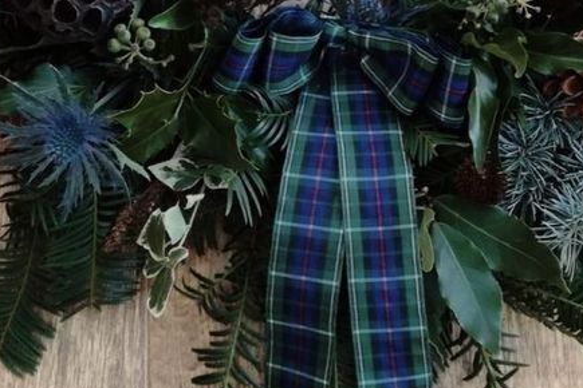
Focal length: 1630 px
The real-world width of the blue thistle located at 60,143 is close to 7.4 cm.
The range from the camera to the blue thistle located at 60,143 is 82.7 cm.
